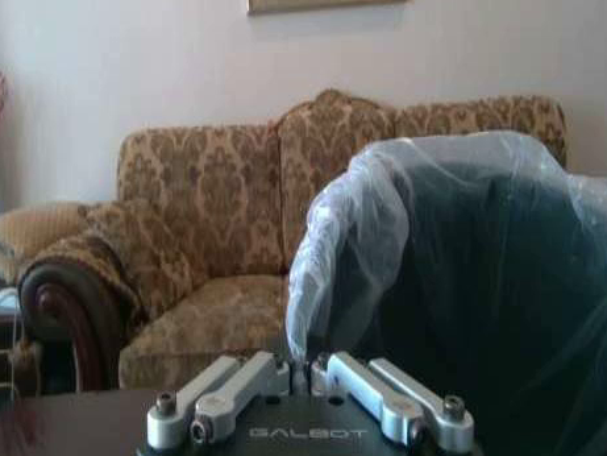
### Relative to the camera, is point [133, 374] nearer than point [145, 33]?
Yes.

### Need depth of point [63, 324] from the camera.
1.35 m.

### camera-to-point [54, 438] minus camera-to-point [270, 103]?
-1.41 m.

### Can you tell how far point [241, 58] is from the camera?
2.19 m.

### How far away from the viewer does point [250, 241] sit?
1.92 m.

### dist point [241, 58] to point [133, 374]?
1.34 m.

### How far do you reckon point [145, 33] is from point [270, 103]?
0.71 m.

